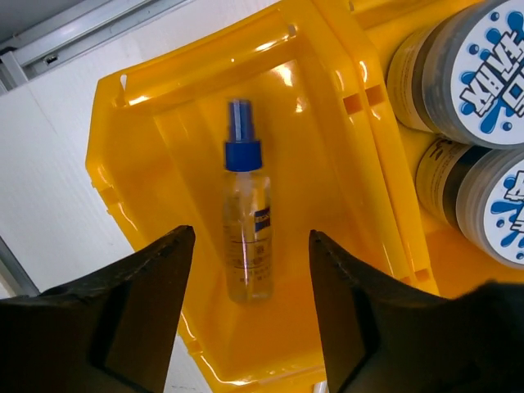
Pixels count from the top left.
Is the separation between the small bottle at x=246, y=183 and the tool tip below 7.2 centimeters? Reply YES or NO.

YES

